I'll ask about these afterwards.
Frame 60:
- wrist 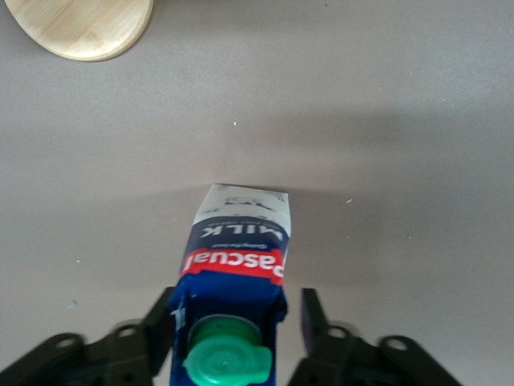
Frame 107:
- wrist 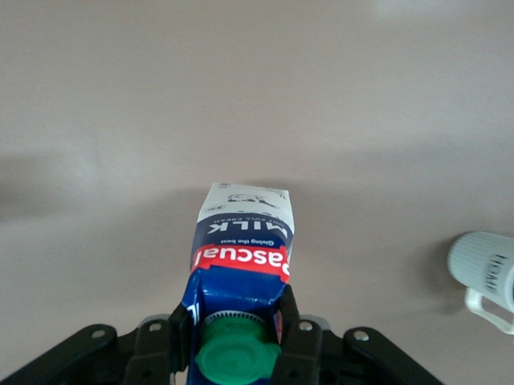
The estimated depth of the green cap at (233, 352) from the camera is 12.5 cm.
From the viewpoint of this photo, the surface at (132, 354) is 10.7 cm away.
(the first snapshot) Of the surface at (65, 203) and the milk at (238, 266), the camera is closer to the milk at (238, 266).
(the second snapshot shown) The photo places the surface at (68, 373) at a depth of 9.1 cm.
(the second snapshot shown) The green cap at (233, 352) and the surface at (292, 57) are 34.4 cm apart.
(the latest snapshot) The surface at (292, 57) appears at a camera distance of 37.5 cm.
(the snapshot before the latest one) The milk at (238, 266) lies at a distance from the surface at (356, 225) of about 20.1 cm.
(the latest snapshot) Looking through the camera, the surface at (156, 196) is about 38.1 cm away.
